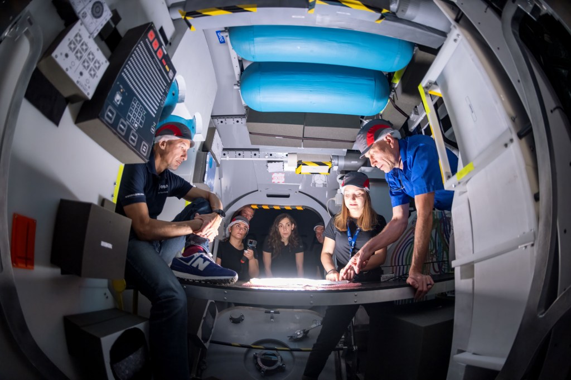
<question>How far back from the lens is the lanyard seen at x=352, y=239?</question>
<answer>It's 2.25 m away.</answer>
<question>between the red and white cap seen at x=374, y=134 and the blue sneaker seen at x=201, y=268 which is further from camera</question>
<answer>Probably the red and white cap.</answer>
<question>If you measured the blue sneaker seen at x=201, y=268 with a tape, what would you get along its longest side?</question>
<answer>Roughly 0.32 m at its longest.</answer>
